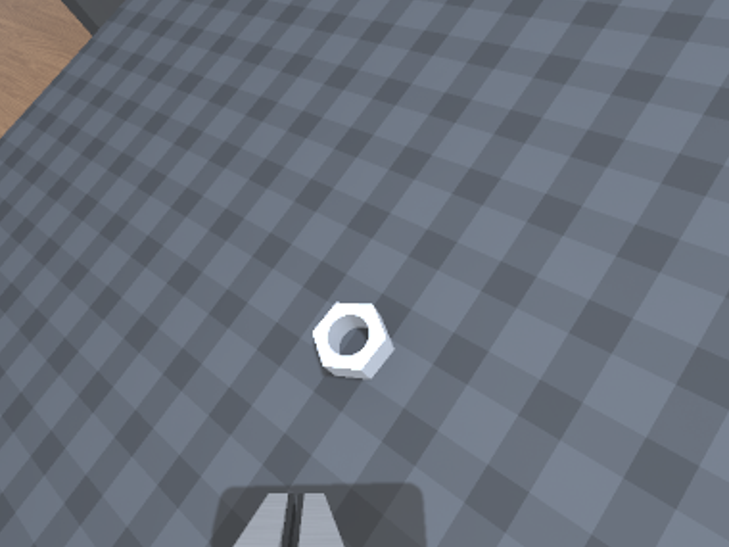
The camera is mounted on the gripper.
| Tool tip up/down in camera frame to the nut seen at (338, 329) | up |
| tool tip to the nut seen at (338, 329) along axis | 6 centimetres |
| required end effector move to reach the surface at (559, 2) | 12 centimetres right, 17 centimetres up, 14 centimetres forward |
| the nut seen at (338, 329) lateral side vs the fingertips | right |
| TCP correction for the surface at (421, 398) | 4 centimetres right, 1 centimetre up |
